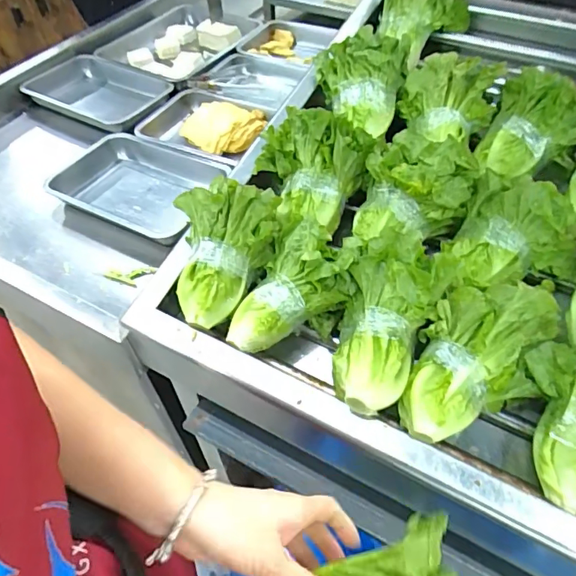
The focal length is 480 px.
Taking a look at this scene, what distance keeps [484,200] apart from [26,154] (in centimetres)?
100.8

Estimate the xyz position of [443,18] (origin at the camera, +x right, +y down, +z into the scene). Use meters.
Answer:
(0.283, -0.489, 0.872)

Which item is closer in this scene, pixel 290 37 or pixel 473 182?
pixel 473 182

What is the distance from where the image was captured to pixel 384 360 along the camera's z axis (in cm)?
50.0

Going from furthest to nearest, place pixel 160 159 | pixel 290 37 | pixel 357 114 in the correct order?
pixel 290 37 → pixel 160 159 → pixel 357 114

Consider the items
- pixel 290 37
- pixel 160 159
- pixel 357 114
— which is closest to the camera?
pixel 357 114

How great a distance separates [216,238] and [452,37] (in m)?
0.622

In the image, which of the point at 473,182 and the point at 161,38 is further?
the point at 161,38

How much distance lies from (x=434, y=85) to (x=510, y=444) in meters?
0.501

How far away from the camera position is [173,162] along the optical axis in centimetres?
96.6

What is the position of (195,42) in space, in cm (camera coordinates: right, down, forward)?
(-23.8, -63.3, 123.9)

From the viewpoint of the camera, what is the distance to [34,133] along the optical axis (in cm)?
112.6

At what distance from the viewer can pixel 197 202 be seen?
61.1 centimetres

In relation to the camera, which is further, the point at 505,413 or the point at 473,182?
the point at 473,182

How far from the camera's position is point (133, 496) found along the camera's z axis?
0.304m

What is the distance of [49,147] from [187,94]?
35.2 centimetres

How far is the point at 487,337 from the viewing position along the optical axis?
497mm

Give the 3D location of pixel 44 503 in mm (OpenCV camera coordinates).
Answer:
(-105, 93, 207)

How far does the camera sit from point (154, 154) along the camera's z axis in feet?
3.228

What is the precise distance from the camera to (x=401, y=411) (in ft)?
1.652

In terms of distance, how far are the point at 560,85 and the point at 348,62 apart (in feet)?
0.955

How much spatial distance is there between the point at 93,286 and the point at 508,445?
66.9 cm

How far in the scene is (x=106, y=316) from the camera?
686 millimetres
